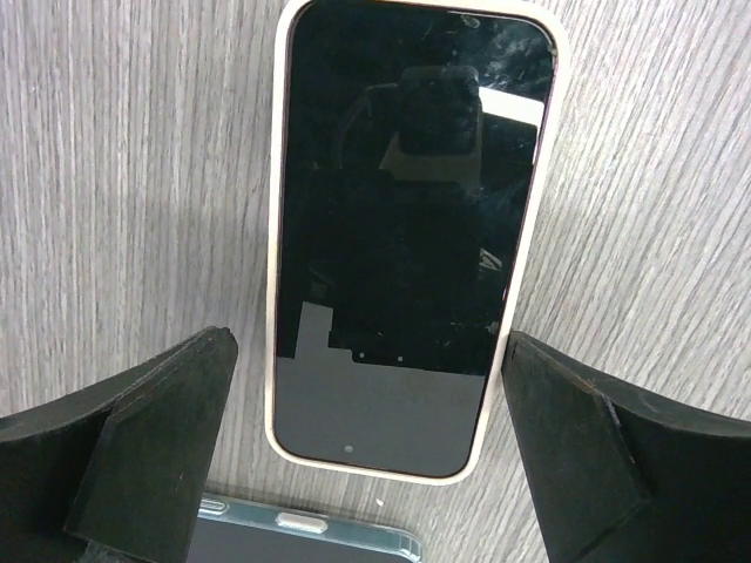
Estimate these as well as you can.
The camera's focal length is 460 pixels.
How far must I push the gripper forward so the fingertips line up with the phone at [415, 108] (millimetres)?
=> 32 millimetres.
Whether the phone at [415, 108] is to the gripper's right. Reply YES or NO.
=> YES
